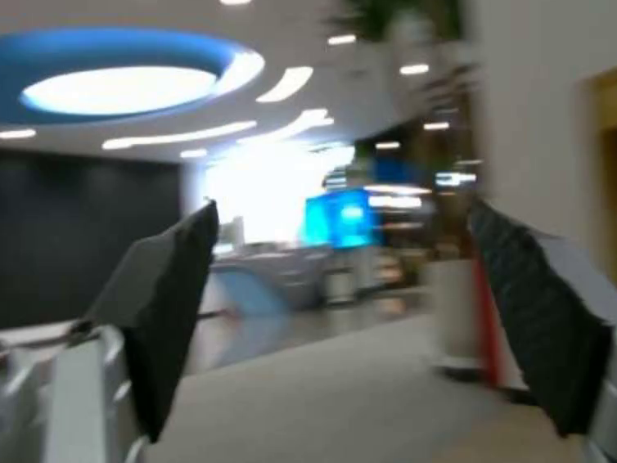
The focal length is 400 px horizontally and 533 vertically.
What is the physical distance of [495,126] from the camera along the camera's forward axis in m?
1.650

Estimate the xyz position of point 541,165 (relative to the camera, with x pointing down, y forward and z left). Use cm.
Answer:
(-19.3, 151.4, -90.5)

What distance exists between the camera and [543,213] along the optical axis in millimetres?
1507

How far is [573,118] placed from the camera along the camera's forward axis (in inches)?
56.11

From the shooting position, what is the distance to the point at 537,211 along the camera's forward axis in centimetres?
153.2

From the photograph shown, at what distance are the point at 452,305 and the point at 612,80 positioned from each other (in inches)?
49.33

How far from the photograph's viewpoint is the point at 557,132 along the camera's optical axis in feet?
4.808

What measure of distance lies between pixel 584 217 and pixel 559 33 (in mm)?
522

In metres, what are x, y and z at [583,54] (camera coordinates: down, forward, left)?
(-0.479, 1.394, -0.988)

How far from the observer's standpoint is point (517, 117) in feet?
5.174

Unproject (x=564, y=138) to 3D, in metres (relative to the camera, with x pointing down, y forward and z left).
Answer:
(-0.261, 1.452, -0.956)

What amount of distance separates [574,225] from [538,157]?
0.234m

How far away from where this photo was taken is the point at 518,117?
1.577 meters

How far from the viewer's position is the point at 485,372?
1.911 metres

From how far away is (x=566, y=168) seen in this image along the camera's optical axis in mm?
1448
